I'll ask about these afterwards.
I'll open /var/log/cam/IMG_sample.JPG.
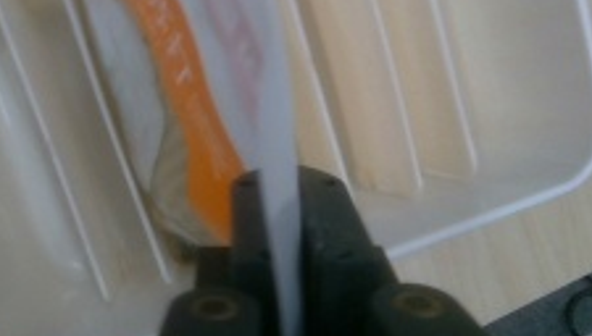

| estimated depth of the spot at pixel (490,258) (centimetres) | 32.2 |
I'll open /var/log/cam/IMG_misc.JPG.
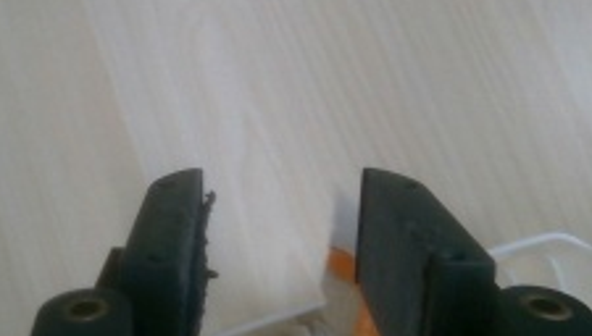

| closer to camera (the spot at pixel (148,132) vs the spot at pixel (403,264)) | spot at pixel (403,264) |
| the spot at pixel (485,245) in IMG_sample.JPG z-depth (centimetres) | 32.1 |
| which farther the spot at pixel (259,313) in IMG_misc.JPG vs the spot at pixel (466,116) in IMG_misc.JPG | spot at pixel (466,116) in IMG_misc.JPG |
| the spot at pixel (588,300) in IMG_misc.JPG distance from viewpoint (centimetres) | 32.1 |
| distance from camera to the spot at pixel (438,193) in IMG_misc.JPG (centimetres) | 36.5 |
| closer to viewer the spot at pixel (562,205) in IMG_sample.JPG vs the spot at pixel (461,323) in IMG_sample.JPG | spot at pixel (461,323) in IMG_sample.JPG |
